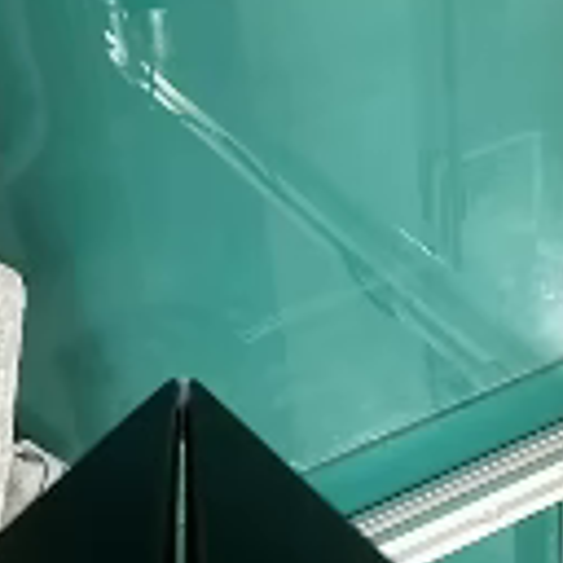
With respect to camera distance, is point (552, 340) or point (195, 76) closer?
point (195, 76)

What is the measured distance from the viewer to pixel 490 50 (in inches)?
13.12

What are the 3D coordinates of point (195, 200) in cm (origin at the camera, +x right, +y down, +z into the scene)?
(-2.5, -2.4, 31.3)

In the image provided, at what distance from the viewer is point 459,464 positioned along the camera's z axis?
416mm

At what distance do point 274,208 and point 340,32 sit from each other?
0.057 meters

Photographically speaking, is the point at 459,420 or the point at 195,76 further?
the point at 459,420

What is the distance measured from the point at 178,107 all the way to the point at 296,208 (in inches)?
2.16

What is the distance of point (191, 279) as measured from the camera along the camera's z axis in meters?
0.326

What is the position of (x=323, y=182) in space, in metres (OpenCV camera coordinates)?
(0.013, -0.031, 0.329)

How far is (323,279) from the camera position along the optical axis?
13.66 inches

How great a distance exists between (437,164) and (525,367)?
10.1 cm

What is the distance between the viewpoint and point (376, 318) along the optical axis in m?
0.366

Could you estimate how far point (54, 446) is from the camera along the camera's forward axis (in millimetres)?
328

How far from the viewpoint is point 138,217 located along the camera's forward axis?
307 millimetres

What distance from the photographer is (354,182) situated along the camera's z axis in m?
0.334

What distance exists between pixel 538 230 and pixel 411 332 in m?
0.057

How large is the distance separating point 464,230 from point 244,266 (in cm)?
8.0

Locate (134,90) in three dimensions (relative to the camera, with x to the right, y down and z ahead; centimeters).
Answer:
(-4.0, -5.3, 28.6)

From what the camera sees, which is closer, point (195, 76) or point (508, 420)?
point (195, 76)

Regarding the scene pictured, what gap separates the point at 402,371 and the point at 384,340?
0.63 inches

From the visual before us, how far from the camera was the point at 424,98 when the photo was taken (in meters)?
0.331
